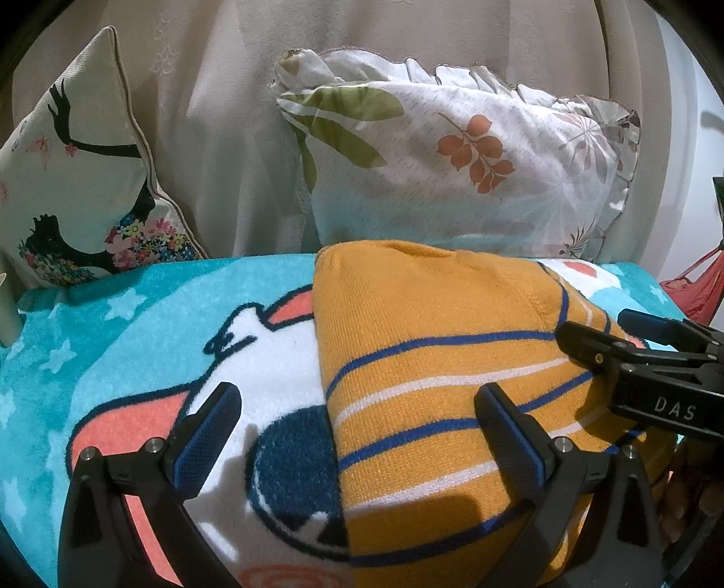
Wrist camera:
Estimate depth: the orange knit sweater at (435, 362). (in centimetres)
11.2cm
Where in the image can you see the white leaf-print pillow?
(453, 168)
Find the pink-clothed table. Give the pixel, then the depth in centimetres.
I can't spot any pink-clothed table.
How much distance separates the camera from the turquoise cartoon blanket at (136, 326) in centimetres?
19.3cm
